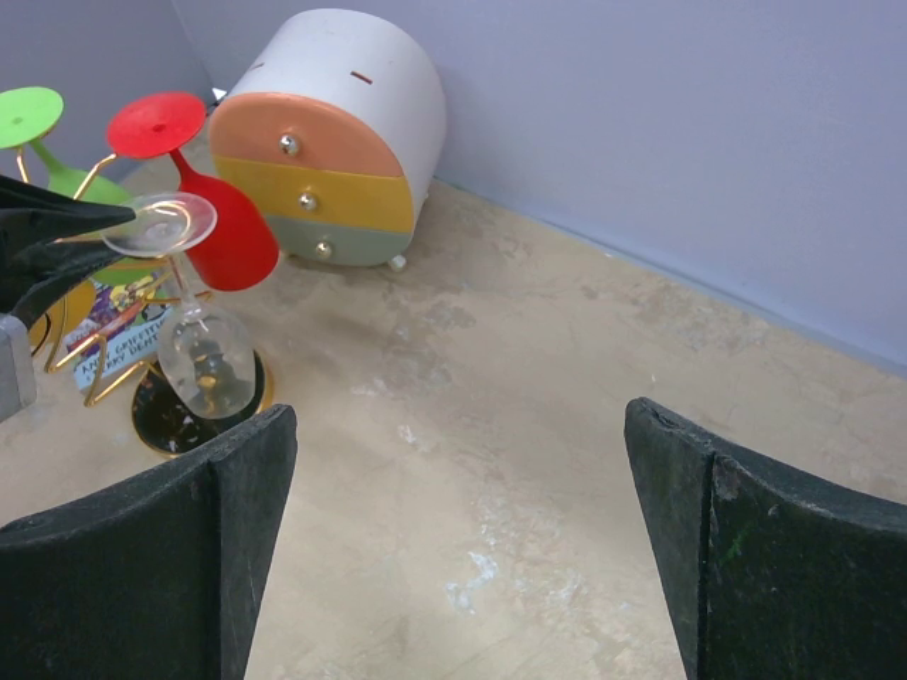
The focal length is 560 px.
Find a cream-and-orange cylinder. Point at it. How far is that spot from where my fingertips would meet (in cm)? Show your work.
Where the fingertips would meet: pixel (458, 406), depth ≈ 15.0 cm
Cream-and-orange cylinder: pixel (329, 131), depth ≈ 53.8 cm
Forward = object depth - fingertip depth = 53.8 - 15.0 = 38.8 cm
Right of the fingertips ≈ -12.9 cm
Down from the fingertips ≈ -22.6 cm
Straight-line distance = sqrt(forward^2 + right^2 + down^2) = sqrt(38.8^2 + (-12.9)^2 + (-22.6)^2) = 46.7 cm
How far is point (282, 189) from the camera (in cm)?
61.6
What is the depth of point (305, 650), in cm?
50.6
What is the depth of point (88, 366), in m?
0.654
